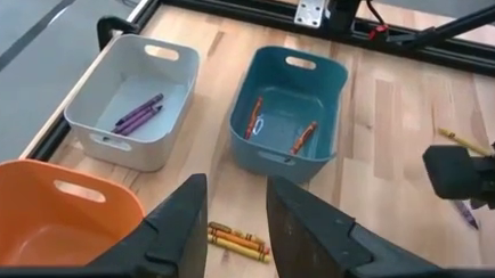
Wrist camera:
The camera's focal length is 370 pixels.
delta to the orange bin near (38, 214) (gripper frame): 0.208 m to the left, 0.191 m down, 0.275 m forward.
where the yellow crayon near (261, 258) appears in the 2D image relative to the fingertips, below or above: Below.
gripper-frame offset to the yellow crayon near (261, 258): 0.056 m to the right, 0.243 m down, 0.265 m forward.
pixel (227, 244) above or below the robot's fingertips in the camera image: Below.
